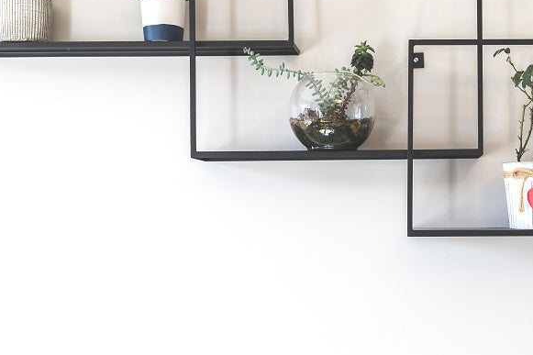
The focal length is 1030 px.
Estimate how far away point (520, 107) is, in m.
1.811
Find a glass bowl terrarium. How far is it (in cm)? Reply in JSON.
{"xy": [329, 101], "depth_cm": 168.5}
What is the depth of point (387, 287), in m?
1.795
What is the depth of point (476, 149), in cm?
179.6
